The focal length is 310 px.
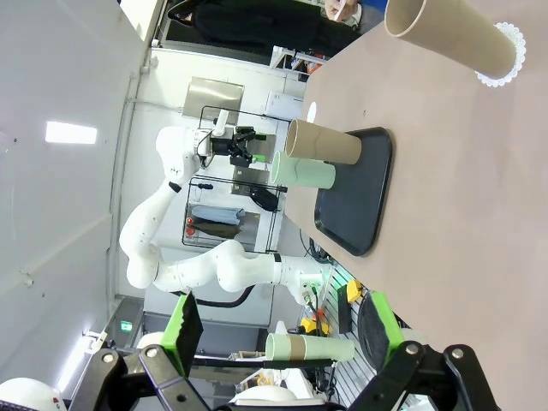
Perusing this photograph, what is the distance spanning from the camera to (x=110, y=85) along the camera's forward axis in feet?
10.415

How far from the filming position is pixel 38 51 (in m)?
1.675

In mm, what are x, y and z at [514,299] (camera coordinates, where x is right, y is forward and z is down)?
(252, 255, 92)

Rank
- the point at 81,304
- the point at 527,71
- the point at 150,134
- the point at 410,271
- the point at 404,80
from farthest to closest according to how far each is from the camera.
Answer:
the point at 150,134
the point at 81,304
the point at 404,80
the point at 410,271
the point at 527,71

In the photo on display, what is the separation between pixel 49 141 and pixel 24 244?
92.6 cm

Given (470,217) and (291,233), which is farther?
(291,233)

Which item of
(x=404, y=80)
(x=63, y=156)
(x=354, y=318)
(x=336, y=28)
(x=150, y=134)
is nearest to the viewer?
(x=404, y=80)

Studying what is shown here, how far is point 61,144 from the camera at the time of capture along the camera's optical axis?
2.402 metres

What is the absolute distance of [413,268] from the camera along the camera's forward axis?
0.445 m

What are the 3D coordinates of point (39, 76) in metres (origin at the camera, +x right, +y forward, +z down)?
(-1.921, 1.798, -1.102)

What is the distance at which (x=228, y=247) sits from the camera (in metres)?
1.077

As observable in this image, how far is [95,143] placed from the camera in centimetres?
313.7

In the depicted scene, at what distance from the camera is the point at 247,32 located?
2182 mm

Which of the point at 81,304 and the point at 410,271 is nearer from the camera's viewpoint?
the point at 410,271

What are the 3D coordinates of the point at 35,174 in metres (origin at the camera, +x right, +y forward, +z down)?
(-2.053, 2.050, -0.331)

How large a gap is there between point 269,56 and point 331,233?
13.832 ft

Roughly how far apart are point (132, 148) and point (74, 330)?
259.7 centimetres

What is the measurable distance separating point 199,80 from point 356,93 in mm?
3945

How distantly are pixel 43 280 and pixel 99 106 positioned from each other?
201.6 centimetres

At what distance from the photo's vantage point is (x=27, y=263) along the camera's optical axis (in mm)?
2031

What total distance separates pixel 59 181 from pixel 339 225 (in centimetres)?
288.1

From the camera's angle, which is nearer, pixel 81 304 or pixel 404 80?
pixel 404 80

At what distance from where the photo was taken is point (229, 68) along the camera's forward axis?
4137 millimetres
